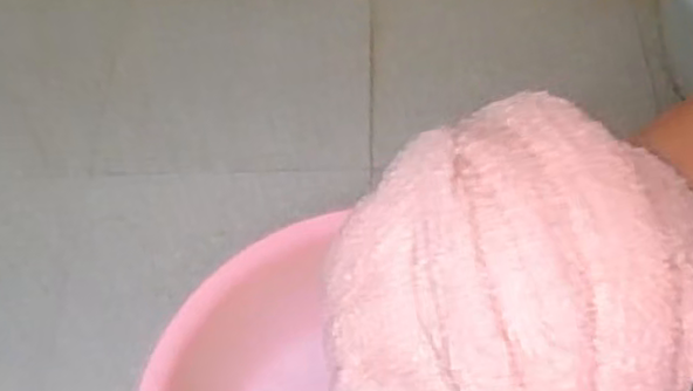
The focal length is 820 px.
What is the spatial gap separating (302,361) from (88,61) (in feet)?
1.52

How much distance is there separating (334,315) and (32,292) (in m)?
0.47

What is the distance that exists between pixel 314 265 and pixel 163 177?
259mm

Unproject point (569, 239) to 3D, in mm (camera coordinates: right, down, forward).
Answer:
(90, 18, 337)

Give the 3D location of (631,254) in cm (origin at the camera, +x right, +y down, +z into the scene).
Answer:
(11.4, 2.4, 33.7)

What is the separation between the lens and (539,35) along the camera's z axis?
3.320 ft

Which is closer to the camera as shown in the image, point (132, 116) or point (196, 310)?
point (196, 310)

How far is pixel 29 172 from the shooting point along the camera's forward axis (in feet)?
2.78

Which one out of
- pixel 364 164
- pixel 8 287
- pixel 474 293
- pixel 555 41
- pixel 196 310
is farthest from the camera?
pixel 555 41

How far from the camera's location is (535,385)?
0.34 meters

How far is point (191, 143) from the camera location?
87.9 centimetres

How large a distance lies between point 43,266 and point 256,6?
40.9 cm

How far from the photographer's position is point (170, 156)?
2.843ft

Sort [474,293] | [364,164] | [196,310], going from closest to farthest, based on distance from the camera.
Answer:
[474,293] < [196,310] < [364,164]

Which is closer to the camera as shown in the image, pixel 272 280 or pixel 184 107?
pixel 272 280

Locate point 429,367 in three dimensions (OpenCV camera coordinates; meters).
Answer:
(0.036, 0.075, 0.355)

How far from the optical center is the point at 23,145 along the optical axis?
86.9 cm

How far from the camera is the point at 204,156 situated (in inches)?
34.14

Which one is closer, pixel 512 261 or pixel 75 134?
pixel 512 261

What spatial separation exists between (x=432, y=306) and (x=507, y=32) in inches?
28.75

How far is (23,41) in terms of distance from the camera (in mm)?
954

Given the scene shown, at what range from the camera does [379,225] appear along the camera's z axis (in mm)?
378

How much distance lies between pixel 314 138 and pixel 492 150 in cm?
51.8
